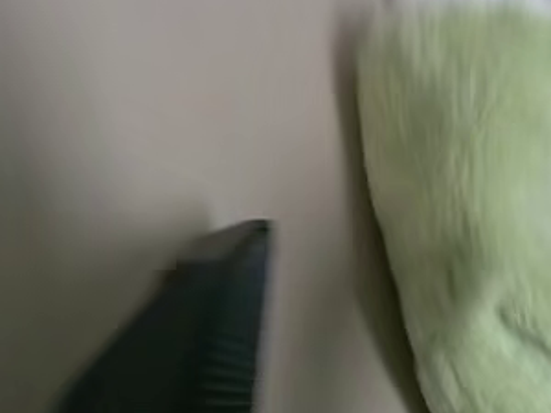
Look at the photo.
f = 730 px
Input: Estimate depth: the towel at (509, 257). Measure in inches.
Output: 5.0
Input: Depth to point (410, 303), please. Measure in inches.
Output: 5.3
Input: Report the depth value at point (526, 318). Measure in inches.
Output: 5.0
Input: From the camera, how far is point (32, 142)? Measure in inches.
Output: 4.0
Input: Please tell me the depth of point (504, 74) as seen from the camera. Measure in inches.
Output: 5.5
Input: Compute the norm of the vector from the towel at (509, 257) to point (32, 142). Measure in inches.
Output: 3.2
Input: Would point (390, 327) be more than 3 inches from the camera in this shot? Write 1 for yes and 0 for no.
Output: 1
